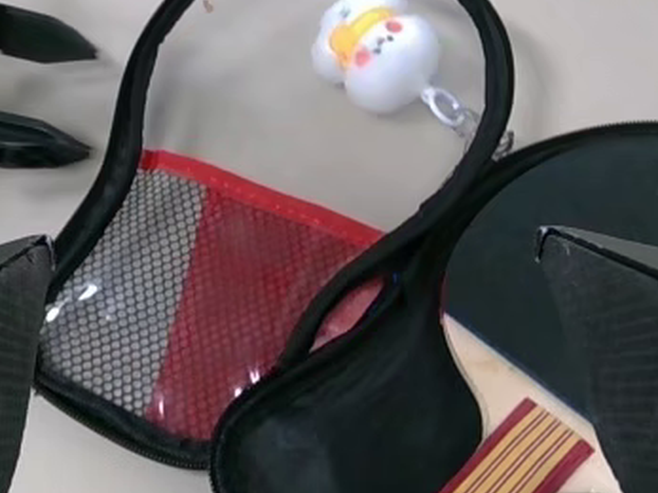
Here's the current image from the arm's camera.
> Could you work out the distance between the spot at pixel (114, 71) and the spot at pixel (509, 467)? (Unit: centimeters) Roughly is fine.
28 centimetres
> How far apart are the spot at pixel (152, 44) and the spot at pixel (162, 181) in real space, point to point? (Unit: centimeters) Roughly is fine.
8 centimetres
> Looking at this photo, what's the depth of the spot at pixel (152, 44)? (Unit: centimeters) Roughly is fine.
36 centimetres
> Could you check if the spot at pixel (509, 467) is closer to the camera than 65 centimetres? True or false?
true
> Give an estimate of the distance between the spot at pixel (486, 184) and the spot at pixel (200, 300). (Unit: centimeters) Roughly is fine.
13 centimetres
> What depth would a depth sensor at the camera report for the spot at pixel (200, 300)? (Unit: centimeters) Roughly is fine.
31 centimetres
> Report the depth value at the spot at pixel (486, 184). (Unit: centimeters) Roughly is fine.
34 centimetres
